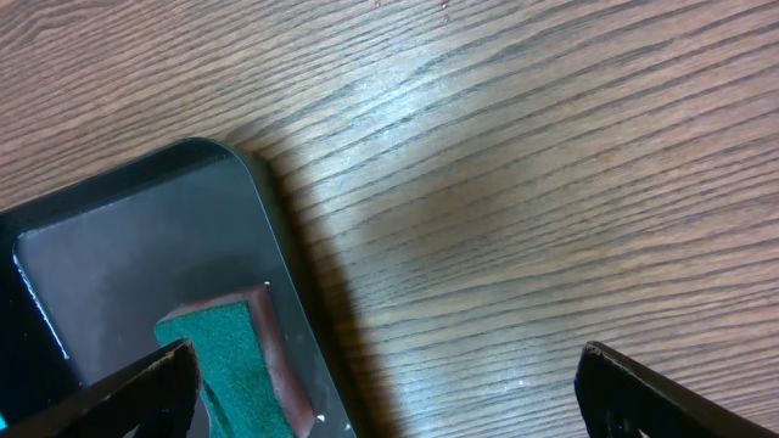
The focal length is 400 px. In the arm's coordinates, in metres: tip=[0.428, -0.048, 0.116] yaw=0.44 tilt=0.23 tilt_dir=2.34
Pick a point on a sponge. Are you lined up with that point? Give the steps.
Sponge: at (256, 400)
Spot straight below the gripper: (404, 236)
Error right in the image: about -0.075 m
Error up in the image: about -0.085 m
Image right, in the arm's axes = (cos(yaw), sin(yaw)) = (cos(0.44), sin(0.44)) = (0.905, 0.426)
Image up, in the arm's axes = (-sin(yaw), cos(yaw)) = (-0.426, 0.905)
Move = error right * image right + error up * image up = -0.075 * (0.905, 0.426) + (-0.085) * (-0.426, 0.905) = (-0.032, -0.109) m
New position = tip + move = (0.428, -0.048) + (-0.032, -0.109) = (0.396, -0.157) m
Length of the move = sqrt((-0.032)^2 + (-0.109)^2) = 0.114 m
Lined up (within 0.02 m)? 0.114 >= 0.02, so no
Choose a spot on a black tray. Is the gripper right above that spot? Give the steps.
Black tray: at (163, 235)
Spot straight below the gripper: (404, 236)
Error right in the image: about -0.137 m
Error up in the image: about -0.004 m
Image right, in the arm's axes = (cos(yaw), sin(yaw)) = (cos(0.44), sin(0.44)) = (0.905, 0.426)
Image up, in the arm's axes = (-sin(yaw), cos(yaw)) = (-0.426, 0.905)
Move = error right * image right + error up * image up = -0.137 * (0.905, 0.426) + (-0.004) * (-0.426, 0.905) = (-0.122, -0.062) m
New position = tip + move = (0.428, -0.048) + (-0.122, -0.062) = (0.306, -0.110) m
Length of the move = sqrt((-0.122)^2 + (-0.062)^2) = 0.137 m
Lined up (within 0.02 m)? 0.137 >= 0.02, so no
